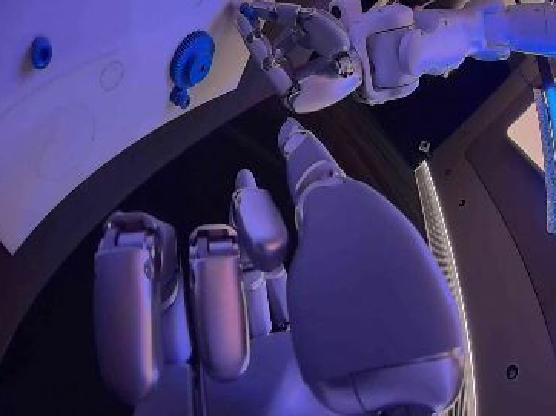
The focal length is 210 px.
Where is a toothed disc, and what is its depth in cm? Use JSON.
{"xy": [194, 56], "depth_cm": 19.1}
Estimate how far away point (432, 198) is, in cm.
235.9
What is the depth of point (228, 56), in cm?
27.5
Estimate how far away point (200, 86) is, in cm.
26.6
